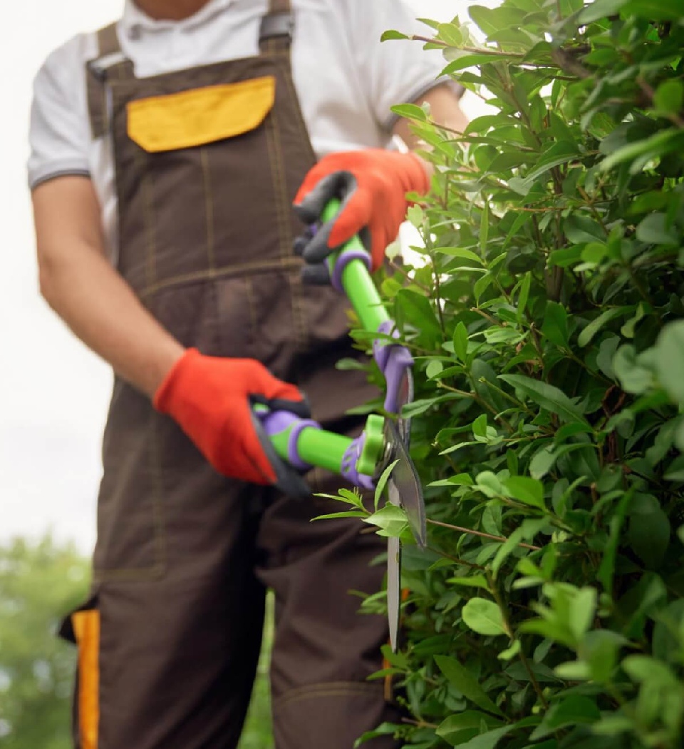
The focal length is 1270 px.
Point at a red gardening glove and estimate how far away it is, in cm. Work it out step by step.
Pixel: (226, 409)
Opposite edges: (175, 363), (276, 471)
Size in the image = √((276 − 175)² + (471 − 363)²) = 148 px
Physical size ≈ 16.8 cm
Depth = focal length × physical size ÷ size in the image = 1270 × 16.8 ÷ 148 = 144.2 cm
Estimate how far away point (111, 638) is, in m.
1.479
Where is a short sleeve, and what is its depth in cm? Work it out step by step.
Pixel: (59, 118)
Opposite edges: (51, 178), (68, 42)
Size in the image = √((68 − 51)² + (178 − 42)²) = 137 px
Physical size ≈ 18.2 cm
Depth = focal length × physical size ÷ size in the image = 1270 × 18.2 ÷ 137 = 168.7 cm
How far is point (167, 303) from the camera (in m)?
1.563
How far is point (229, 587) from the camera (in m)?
1.484
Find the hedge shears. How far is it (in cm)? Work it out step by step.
Pixel: (376, 429)
Opposite edges: (335, 200), (395, 646)
Size in the image = √((395 − 335)² + (646 − 200)²) = 450 px
Physical size ≈ 45.3 cm
Depth = focal length × physical size ÷ size in the image = 1270 × 45.3 ÷ 450 = 127.8 cm
